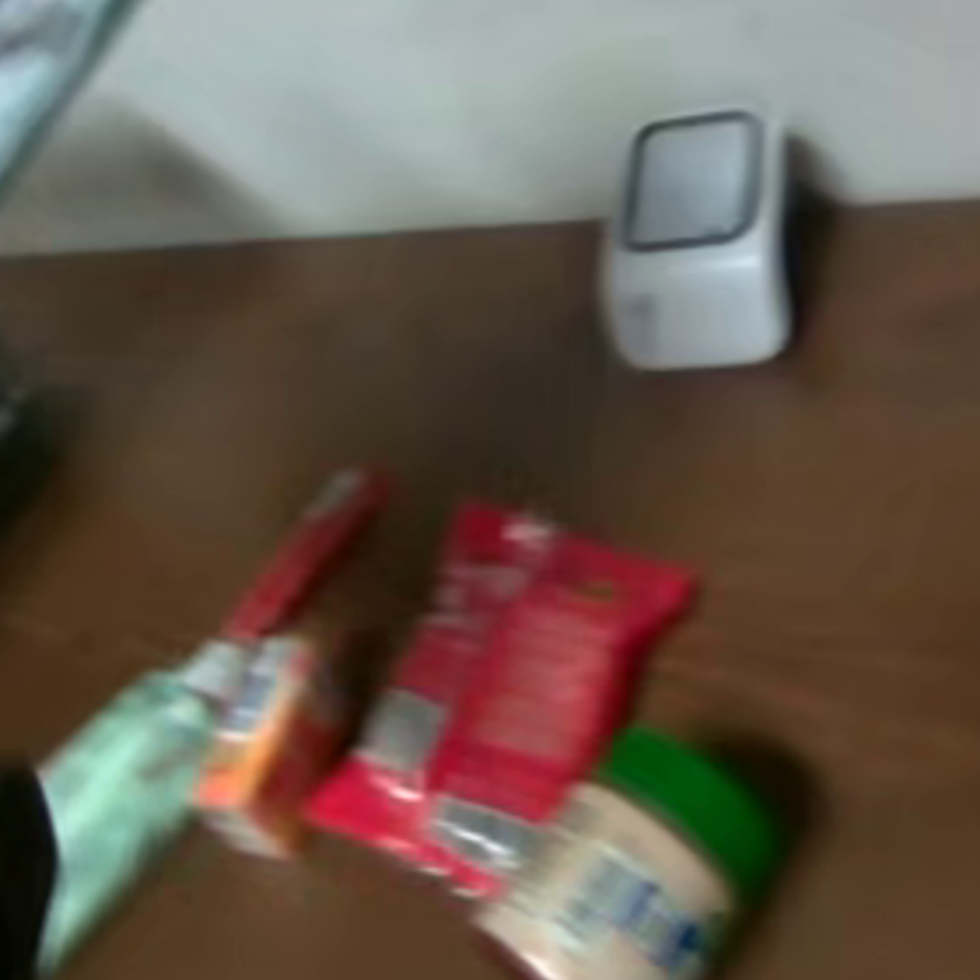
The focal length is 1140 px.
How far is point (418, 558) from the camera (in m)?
0.559
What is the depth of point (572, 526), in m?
0.543
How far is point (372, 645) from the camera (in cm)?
52.8
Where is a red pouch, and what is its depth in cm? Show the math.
Pixel: (600, 600)
Opposite edges: (448, 874), (622, 554)
Apparent size = √((622 − 448)² + (874 − 554)²) = 364 px
Physical size ≈ 15.1 cm
Distance = focal length × physical size ÷ apparent size = 1140 × 15.1 ÷ 364 = 47.3 cm
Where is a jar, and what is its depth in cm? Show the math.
Pixel: (649, 873)
Opposite edges: (553, 822), (720, 949)
Apparent size = √((720 − 553)² + (949 − 822)²) = 210 px
Physical size ≈ 6.4 cm
Distance = focal length × physical size ÷ apparent size = 1140 × 6.4 ÷ 210 = 34.7 cm
